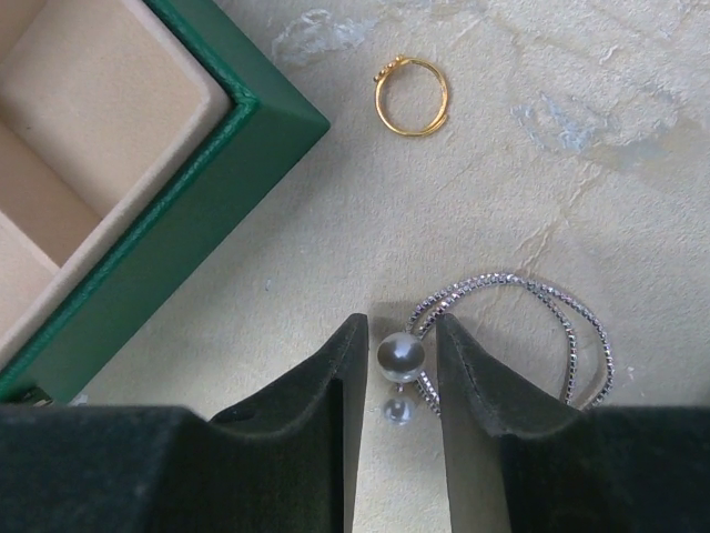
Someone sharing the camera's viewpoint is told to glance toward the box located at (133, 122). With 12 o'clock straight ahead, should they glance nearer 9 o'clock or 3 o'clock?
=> 9 o'clock
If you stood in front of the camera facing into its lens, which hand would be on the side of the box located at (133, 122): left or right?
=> right
